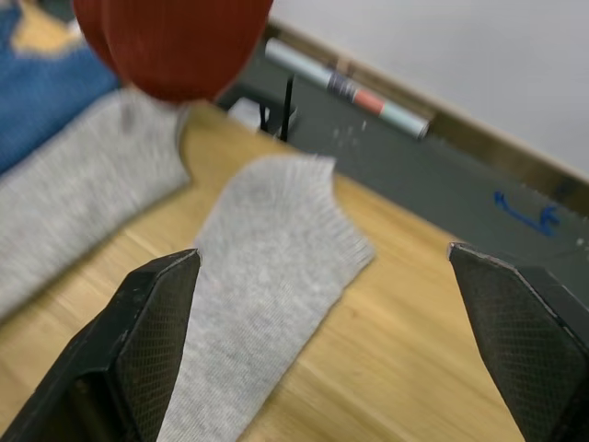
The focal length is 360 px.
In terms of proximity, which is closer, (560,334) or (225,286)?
(560,334)

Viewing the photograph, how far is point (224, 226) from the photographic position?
220 mm

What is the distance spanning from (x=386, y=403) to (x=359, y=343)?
0.100 feet

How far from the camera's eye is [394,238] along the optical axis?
21.4 centimetres

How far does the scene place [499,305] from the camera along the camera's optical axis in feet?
0.26

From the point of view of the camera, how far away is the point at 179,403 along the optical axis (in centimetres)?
17.2

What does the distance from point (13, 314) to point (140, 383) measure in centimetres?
18.2

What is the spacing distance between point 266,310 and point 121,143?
0.15 meters

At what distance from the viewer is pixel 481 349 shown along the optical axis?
0.09 metres

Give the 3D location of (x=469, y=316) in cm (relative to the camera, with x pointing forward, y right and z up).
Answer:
(9.6, 4.7, -2.6)

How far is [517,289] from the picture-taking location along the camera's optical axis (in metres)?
0.07

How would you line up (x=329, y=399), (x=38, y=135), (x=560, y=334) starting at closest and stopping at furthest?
(x=560, y=334) → (x=329, y=399) → (x=38, y=135)

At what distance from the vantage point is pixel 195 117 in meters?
0.26

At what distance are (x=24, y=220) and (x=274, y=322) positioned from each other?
16.5 cm

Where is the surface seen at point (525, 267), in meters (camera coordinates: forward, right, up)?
(0.075, 0.049, -0.011)

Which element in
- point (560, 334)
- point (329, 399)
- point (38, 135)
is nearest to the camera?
point (560, 334)

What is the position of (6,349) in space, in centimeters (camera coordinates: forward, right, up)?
(18.6, -15.1, -6.9)

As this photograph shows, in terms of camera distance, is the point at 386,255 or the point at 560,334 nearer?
the point at 560,334

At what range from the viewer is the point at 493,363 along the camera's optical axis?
0.08 meters

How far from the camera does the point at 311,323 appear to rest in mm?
191

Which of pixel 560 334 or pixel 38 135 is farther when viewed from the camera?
pixel 38 135

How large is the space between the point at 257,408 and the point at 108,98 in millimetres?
229

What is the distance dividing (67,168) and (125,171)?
0.04m
